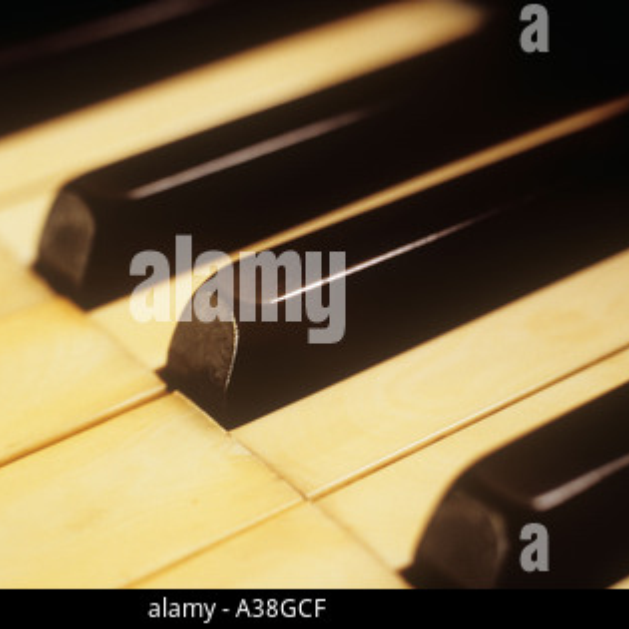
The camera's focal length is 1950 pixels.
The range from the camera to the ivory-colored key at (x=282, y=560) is 8.4 inches.
